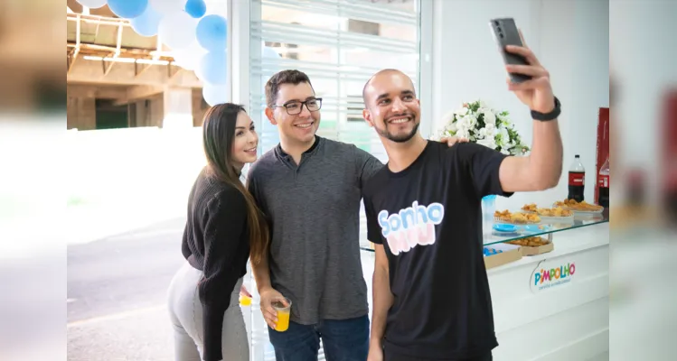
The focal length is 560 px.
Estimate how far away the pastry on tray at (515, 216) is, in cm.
284.2
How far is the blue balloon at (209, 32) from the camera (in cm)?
314.8
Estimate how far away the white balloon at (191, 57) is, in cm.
322.7
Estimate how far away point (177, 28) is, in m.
3.115
